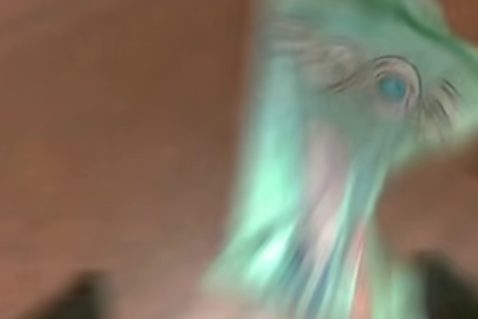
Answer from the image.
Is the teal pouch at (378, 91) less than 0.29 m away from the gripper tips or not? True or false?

True

